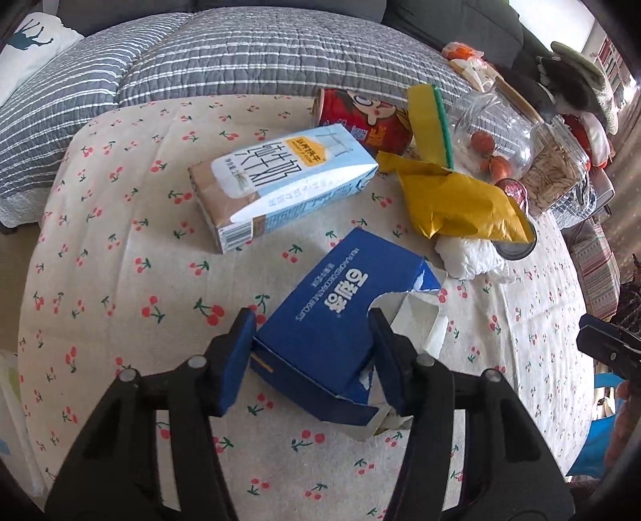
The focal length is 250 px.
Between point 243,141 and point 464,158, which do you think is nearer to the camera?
point 243,141

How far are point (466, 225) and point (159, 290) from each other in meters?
0.198

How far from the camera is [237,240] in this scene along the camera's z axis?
130mm

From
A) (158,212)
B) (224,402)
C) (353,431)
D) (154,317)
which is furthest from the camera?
(158,212)

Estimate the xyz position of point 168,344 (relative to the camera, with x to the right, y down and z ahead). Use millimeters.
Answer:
(-74, 47, 107)

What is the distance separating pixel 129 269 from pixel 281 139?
12.1 cm

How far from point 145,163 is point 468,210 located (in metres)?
0.244

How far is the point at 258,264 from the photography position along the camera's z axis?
0.139m

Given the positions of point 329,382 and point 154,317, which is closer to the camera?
point 329,382

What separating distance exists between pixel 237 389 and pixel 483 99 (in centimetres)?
28.9

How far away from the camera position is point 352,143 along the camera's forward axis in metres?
0.153

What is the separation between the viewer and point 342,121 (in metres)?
0.166

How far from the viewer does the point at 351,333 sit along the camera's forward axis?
9.8cm

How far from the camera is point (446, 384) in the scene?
6.0cm

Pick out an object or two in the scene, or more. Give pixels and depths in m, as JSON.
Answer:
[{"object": "yellow wrapper", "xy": [453, 200], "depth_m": 0.152}, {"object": "striped sofa cover", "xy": [240, 52], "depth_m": 0.202}, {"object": "light-blue milk carton", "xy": [281, 184], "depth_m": 0.123}, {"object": "cherry-print tablecloth", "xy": [120, 289], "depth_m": 0.111}, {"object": "torn blue biscuit box", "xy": [337, 317], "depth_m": 0.103}]

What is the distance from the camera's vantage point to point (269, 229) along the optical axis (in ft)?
0.463

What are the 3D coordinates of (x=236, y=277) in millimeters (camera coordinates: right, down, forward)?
(-41, 13, 132)

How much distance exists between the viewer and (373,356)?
9.3 cm
